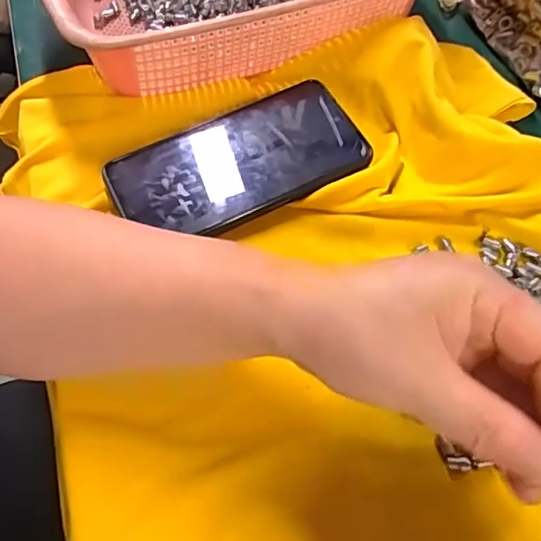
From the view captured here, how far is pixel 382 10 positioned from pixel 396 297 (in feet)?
0.88

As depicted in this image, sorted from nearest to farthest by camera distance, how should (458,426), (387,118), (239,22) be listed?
(458,426) < (239,22) < (387,118)

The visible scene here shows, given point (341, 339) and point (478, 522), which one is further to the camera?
point (478, 522)

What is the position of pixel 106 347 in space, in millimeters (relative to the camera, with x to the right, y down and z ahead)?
(-77, 34, 250)

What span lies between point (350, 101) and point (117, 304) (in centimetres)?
23.2

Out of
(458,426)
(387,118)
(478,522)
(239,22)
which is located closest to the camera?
(458,426)

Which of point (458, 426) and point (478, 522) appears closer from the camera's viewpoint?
point (458, 426)

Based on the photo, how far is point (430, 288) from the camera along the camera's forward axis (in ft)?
0.67

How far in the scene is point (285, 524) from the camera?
10.15 inches

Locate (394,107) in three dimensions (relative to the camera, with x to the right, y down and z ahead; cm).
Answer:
(8.1, -11.1, 36.2)

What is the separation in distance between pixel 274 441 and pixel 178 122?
0.710ft

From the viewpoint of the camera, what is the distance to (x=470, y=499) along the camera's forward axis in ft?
0.90

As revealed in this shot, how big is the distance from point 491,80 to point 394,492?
0.30 meters

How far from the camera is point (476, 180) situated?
34.4 cm

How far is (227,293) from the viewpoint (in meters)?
0.23

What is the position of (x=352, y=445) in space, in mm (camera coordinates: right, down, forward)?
(37, 82, 278)

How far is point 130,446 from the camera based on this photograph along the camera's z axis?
0.27 m

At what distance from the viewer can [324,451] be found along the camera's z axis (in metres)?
0.27

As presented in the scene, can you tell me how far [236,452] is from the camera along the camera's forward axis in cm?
27.0

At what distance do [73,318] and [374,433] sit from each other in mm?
156

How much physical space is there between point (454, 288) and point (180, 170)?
0.20 m

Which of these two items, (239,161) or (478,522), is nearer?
(478,522)

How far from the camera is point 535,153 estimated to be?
1.116ft
